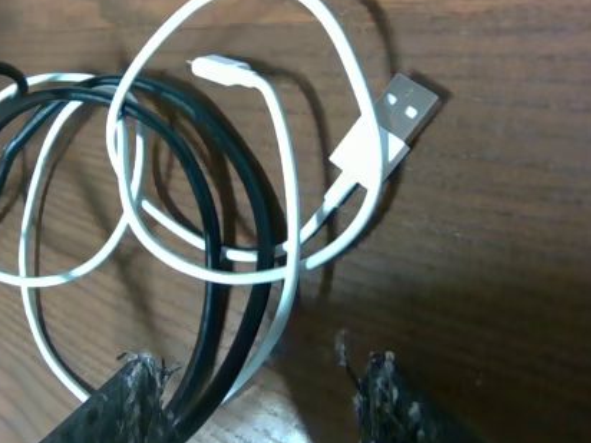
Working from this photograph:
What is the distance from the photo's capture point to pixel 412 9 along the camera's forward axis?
0.395 ft

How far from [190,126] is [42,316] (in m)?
0.09

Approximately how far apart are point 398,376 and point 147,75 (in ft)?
0.42

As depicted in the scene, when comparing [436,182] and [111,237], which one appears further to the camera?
[111,237]

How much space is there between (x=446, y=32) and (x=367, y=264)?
0.06 m

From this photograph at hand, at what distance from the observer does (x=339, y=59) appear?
0.13m

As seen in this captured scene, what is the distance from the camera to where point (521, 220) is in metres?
0.10

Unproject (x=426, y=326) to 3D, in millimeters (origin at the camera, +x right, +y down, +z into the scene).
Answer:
(28, 23, 104)

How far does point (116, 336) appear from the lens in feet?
0.47

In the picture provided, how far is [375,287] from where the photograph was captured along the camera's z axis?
0.11 metres

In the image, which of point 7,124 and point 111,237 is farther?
point 7,124

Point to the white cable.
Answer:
[289,278]

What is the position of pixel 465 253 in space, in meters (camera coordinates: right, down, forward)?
(0.036, 0.007, 0.104)

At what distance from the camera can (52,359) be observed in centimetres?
15.2

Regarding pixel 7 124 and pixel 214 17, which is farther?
pixel 7 124

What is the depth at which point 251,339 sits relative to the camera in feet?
0.39

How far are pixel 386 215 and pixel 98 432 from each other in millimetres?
76

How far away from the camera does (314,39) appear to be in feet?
0.43

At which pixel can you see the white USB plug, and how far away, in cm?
(403, 113), 11.2 cm
